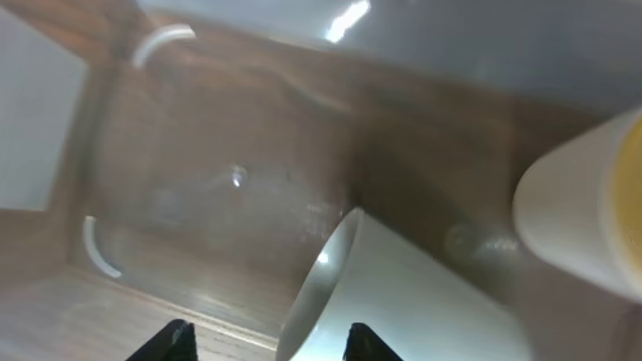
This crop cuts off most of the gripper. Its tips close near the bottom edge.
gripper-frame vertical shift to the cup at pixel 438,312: 2.7 cm down.
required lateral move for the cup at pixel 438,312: Right.
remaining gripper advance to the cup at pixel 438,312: 4.9 cm.
